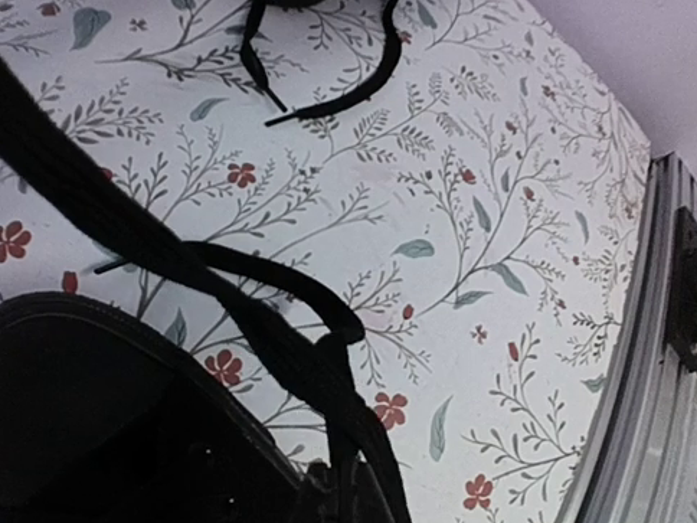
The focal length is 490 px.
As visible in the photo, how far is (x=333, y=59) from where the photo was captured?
0.274 m

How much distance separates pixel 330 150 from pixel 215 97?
0.064 m

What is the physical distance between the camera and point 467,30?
369mm

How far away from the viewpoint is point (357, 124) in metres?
0.262

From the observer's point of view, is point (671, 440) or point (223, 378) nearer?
point (223, 378)

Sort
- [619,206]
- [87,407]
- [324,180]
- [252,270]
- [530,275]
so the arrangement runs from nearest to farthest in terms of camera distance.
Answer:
1. [87,407]
2. [252,270]
3. [324,180]
4. [530,275]
5. [619,206]

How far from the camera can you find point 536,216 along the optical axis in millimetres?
310

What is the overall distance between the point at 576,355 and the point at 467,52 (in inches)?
9.41

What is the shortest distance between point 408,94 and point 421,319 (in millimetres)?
146

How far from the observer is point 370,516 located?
0.074 meters

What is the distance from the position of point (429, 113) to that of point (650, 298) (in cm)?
23.7

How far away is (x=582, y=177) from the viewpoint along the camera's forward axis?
364 millimetres

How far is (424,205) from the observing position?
10.33 inches

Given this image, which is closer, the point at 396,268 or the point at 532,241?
the point at 396,268

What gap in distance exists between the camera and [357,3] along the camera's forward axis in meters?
0.311

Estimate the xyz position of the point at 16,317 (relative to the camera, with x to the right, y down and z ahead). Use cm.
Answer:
(-8.9, 1.6, 11.1)

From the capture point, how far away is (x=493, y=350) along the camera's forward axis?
24.7 centimetres

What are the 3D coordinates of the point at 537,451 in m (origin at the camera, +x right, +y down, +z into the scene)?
(0.100, 0.102, 0.236)

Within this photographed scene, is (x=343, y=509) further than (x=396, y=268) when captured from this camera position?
No

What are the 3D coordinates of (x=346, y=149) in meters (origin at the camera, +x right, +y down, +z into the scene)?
(-0.001, -0.058, 0.251)

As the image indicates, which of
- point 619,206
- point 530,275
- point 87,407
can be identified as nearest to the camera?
point 87,407

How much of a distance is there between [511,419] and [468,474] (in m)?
0.041

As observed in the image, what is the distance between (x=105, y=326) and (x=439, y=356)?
154 millimetres
